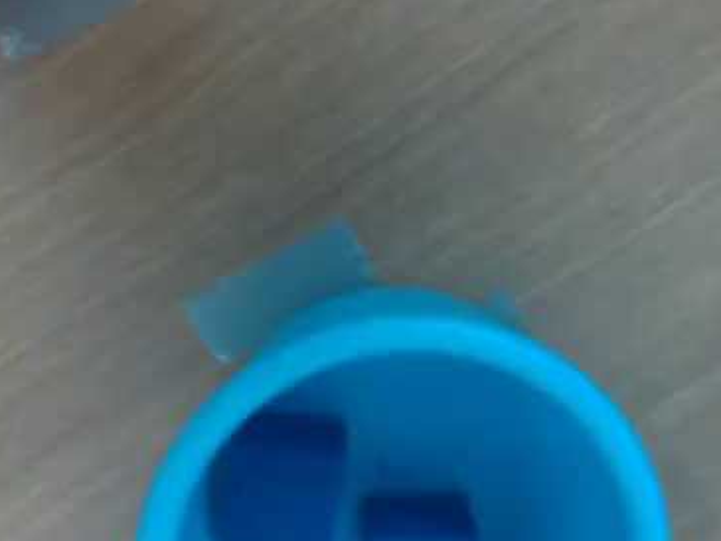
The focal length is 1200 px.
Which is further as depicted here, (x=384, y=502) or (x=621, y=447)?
(x=384, y=502)

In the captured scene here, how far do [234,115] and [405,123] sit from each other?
40 millimetres

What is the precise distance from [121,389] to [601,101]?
133mm

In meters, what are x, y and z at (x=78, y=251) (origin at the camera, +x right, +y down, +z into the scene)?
(-0.066, -0.004, 0.286)

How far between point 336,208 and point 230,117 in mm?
32

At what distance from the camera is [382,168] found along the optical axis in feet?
0.930

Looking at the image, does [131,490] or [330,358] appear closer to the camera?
[330,358]

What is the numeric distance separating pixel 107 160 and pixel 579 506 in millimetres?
132

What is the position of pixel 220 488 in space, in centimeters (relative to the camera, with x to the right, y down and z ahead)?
(-3.1, 4.8, 26.7)

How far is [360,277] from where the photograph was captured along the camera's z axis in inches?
11.32

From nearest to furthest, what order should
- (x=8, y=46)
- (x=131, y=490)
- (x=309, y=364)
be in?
(x=309, y=364), (x=8, y=46), (x=131, y=490)

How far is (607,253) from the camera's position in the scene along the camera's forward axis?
0.947ft

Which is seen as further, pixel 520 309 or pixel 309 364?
pixel 520 309

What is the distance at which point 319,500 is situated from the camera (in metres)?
0.264

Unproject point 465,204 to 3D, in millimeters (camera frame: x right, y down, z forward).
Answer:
(25, -16, 285)

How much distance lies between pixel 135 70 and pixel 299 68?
3.7 centimetres

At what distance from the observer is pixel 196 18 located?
0.906 ft

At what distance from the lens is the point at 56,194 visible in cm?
28.3

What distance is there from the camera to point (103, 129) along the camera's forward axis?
0.920 feet

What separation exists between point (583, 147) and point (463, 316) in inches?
3.03

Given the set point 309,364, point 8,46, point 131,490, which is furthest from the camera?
point 131,490

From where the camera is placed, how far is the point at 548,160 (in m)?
0.284

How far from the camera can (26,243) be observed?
0.285 metres
